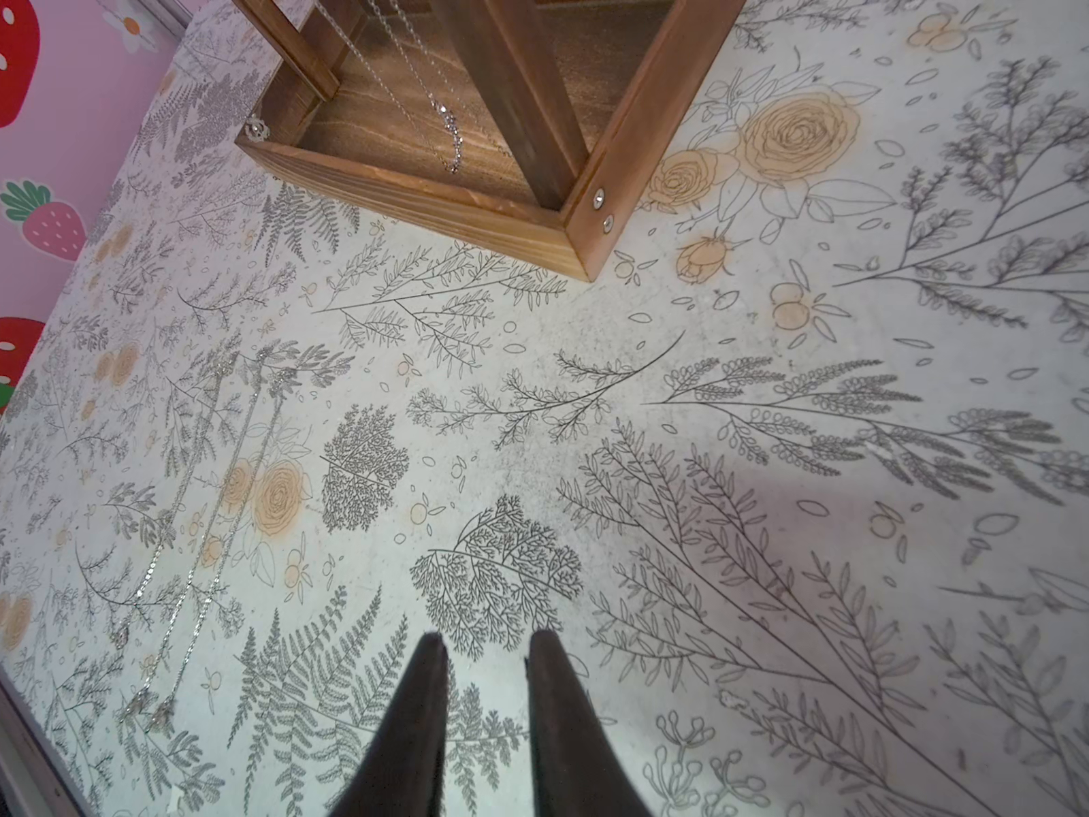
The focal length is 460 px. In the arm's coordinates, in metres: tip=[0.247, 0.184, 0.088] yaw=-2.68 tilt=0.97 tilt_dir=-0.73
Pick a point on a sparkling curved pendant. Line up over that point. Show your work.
Sparkling curved pendant: at (457, 137)
Going straight down, the gripper lands at: (593, 643)
Error right in the image ≈ -0.058 m
Error up in the image ≈ 0.254 m
Image right, in the arm's axes = (cos(yaw), sin(yaw)) = (cos(-2.68), sin(-2.68)) = (-0.895, -0.445)
Image up, in the arm's axes = (-sin(yaw), cos(yaw)) = (0.445, -0.895)
Move = error right * image right + error up * image up = -0.058 * (-0.895, -0.445) + 0.254 * (0.445, -0.895) = (0.165, -0.202) m
New position = tip + move = (0.247, 0.184) + (0.165, -0.202) = (0.412, -0.018) m
Distance to move = sqrt(0.165^2 + (-0.202)^2) = 0.261 m
Lined up already (within 0.02 m)? 0.261 >= 0.02, so no
